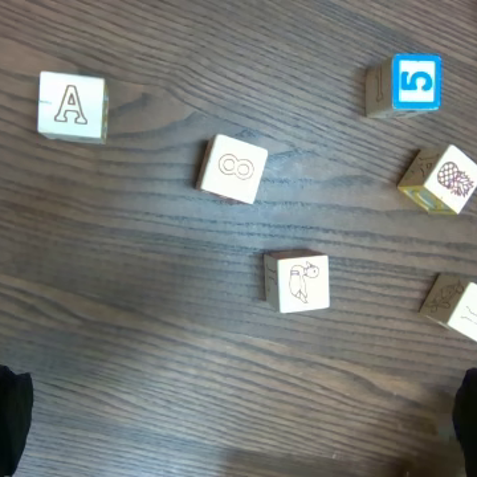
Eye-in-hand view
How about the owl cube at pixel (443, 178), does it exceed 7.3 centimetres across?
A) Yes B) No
B) No
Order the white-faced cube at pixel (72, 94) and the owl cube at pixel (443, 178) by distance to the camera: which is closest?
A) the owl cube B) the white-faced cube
B) the white-faced cube
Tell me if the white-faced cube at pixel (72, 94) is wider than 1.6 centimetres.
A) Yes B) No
A) Yes
